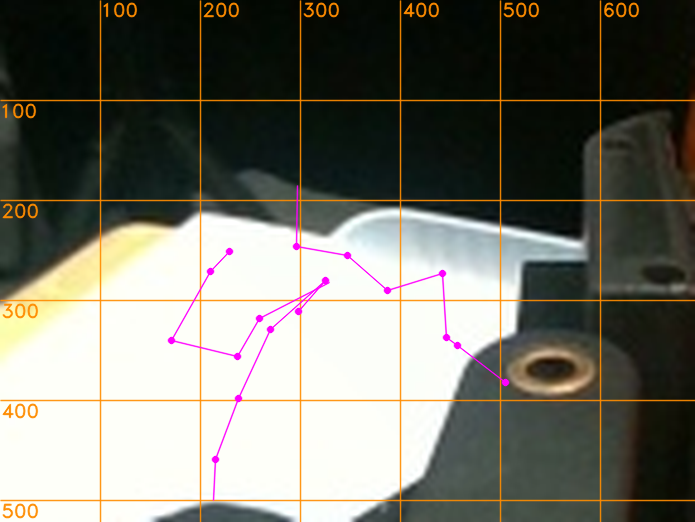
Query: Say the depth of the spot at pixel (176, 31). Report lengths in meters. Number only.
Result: 1.67
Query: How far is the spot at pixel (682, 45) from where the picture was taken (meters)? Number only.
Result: 1.23
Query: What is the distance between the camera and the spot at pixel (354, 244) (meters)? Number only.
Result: 0.54
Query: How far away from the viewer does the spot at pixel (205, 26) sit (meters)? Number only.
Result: 1.63
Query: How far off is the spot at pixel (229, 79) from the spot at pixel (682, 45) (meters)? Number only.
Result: 0.73
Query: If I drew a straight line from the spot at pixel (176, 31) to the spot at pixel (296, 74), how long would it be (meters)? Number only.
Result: 0.21
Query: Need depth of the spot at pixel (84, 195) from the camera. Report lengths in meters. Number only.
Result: 1.71
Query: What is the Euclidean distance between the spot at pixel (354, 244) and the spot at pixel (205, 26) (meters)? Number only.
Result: 1.16
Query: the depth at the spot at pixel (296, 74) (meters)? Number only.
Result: 1.60
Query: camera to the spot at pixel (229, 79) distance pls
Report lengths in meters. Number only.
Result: 1.66
